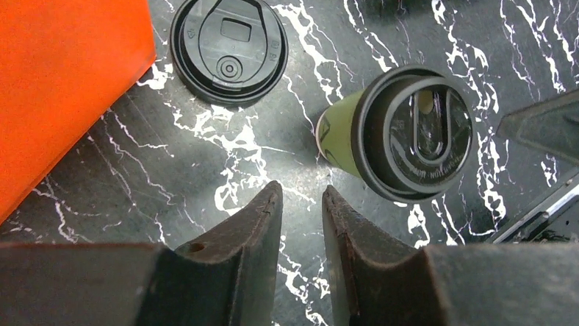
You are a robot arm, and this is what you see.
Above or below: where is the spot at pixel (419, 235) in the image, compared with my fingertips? below
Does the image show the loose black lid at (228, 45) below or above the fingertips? above
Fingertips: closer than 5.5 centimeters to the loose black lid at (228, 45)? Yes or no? no
